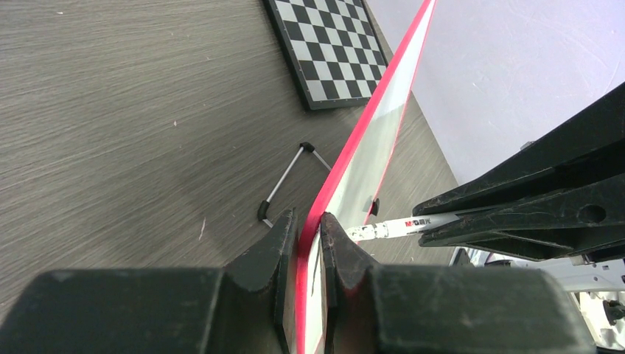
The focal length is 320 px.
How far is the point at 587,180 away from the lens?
16.1 centimetres

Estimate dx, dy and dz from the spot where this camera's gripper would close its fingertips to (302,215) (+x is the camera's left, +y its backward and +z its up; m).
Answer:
(0.011, -0.302, -0.034)

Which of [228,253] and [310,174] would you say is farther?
[310,174]

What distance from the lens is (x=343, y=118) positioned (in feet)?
1.93

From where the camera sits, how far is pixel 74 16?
31.7cm

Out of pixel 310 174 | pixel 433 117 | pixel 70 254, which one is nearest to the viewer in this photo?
pixel 70 254

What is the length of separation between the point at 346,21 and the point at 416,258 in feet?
1.64

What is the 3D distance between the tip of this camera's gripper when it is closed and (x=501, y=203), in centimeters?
11.6

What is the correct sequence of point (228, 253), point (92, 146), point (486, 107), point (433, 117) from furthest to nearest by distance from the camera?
1. point (433, 117)
2. point (486, 107)
3. point (228, 253)
4. point (92, 146)

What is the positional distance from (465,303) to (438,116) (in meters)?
0.89

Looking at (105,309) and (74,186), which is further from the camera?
(74,186)

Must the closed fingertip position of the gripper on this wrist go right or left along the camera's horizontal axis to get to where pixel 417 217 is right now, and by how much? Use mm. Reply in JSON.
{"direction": "right", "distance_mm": 63}

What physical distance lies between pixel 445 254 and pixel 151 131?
63.9 centimetres

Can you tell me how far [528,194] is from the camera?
17.6cm

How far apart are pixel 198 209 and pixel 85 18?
228 millimetres

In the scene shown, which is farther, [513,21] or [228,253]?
[513,21]

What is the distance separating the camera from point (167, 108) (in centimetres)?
35.9

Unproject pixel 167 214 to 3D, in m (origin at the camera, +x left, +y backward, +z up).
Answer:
(0.149, -0.326, -0.036)

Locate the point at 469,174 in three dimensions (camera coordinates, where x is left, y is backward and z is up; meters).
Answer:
(-0.429, -0.863, 0.013)

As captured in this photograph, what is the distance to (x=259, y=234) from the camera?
0.40 m

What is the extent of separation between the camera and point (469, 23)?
71.2cm

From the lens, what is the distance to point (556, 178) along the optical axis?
0.17 meters

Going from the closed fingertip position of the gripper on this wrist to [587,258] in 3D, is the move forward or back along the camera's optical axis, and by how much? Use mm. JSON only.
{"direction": "forward", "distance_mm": 28}

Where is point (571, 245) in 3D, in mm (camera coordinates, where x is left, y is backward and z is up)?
(-140, -170, -36)

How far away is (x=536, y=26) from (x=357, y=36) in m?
0.37

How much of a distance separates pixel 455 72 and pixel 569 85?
23.2 centimetres

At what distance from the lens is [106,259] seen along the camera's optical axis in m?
0.28
